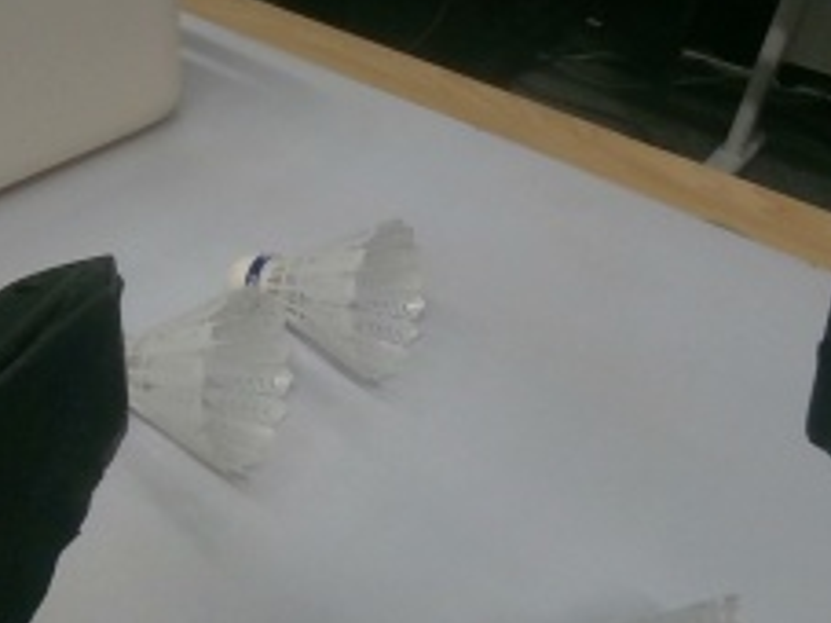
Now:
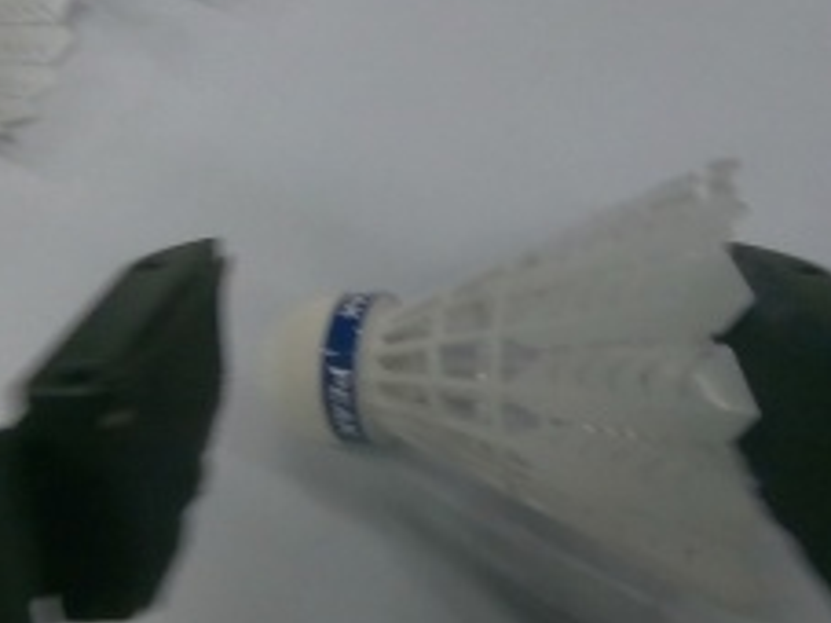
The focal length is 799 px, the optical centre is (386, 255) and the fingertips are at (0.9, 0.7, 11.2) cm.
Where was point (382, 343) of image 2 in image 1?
out of view
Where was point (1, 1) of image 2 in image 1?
[244, 375]
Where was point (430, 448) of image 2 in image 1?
out of view
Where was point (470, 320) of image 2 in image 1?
out of view
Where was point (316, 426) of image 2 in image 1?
out of view
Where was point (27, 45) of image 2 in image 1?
[257, 409]
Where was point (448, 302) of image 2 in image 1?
out of view
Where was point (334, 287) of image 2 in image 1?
out of view
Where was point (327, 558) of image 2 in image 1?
out of view
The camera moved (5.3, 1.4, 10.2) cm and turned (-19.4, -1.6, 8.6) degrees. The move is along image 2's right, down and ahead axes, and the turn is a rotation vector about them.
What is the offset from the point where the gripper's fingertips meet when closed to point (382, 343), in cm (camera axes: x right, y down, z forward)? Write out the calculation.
Same point in image 1: out of view, so can't triangulate
Depth by eye ≈ 12.5 cm
Right of the camera = (x - centre x) * depth / focal length = (382 - 386) * 12.5 / 799 = -0.1 cm
Down from the camera = (y - centre y) * depth / focal length = (343 - 255) * 12.5 / 799 = 1.4 cm
Offset = (right, down, depth) - fingertips = (-0.1, 1.4, 12.5) - (0.9, 0.7, 11.2) = (-1.0, 0.7, 1.3) cm
Between the fingers? maybe
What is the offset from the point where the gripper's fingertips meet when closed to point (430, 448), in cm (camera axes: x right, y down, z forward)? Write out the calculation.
Same point in image 1: out of view, so can't triangulate
Depth by eye ≈ 12.4 cm
Right of the camera = (x - centre x) * depth / focal length = (430 - 386) * 12.4 / 799 = 0.7 cm
Down from the camera = (y - centre y) * depth / focal length = (448 - 255) * 12.4 / 799 = 3.0 cm
Offset = (right, down, depth) - fingertips = (0.7, 3.0, 12.4) - (0.9, 0.7, 11.2) = (-0.2, 2.3, 1.2) cm
Between the fingers? no
